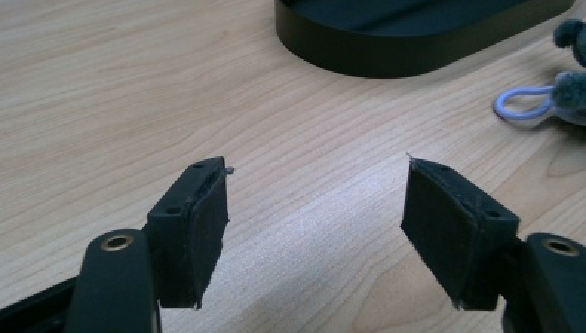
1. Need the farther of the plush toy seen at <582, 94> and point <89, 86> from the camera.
Point <89, 86>.
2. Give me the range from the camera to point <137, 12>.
27.8 centimetres.
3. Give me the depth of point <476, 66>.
22.5 centimetres.
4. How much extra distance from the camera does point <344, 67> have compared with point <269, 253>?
7.6 centimetres.
